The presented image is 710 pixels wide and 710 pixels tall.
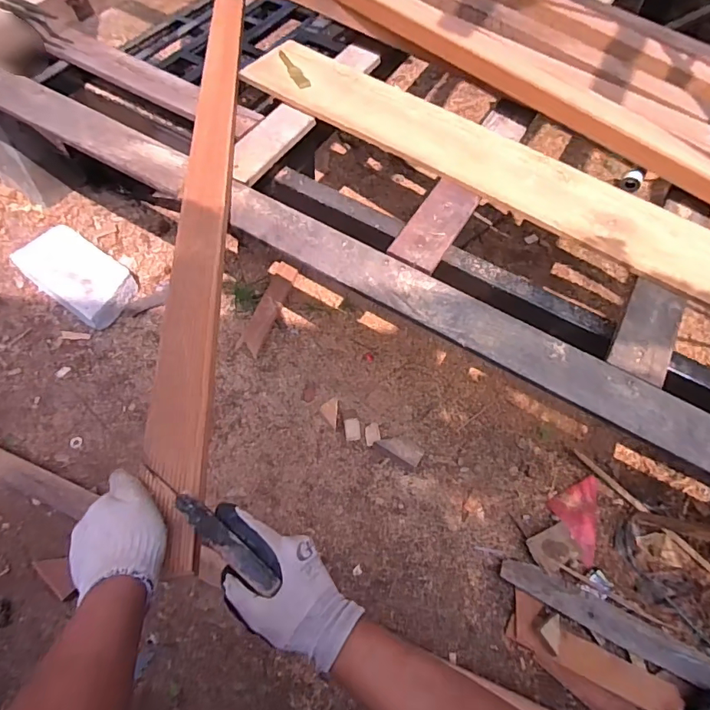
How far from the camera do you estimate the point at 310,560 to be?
0.427 meters

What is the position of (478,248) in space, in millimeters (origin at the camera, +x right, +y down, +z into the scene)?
(538, -461, 2027)

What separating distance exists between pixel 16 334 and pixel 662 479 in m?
2.161

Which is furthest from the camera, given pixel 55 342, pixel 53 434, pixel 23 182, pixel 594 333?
pixel 23 182

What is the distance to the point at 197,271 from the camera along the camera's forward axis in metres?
0.724

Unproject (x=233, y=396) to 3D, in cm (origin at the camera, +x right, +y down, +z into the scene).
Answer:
(-39.0, 13.4, 149.7)

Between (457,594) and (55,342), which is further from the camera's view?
(55,342)

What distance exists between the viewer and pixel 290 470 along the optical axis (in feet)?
4.623

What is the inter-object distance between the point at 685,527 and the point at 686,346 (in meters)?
0.753

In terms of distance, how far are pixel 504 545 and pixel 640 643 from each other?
40.5cm

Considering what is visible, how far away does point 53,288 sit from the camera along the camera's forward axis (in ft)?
5.081

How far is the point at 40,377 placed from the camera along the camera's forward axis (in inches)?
58.83

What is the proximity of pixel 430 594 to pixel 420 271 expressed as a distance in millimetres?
897

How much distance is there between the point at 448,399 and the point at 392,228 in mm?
756

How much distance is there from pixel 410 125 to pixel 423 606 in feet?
3.948

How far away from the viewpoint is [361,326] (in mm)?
1726

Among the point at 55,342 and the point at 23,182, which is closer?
the point at 55,342

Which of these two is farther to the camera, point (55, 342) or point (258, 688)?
point (55, 342)

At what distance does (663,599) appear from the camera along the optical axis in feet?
4.319

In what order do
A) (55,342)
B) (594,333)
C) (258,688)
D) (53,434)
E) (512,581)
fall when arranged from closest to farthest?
(594,333)
(258,688)
(512,581)
(53,434)
(55,342)

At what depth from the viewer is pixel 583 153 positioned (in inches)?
91.30

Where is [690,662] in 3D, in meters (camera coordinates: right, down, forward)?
(0.871, 0.800, 1.213)

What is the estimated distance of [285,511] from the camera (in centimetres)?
133.9
